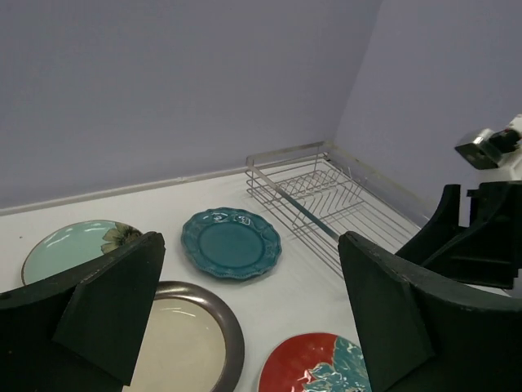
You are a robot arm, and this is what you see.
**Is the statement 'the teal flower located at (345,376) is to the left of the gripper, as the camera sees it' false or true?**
false

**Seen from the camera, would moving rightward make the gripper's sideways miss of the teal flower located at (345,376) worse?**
no

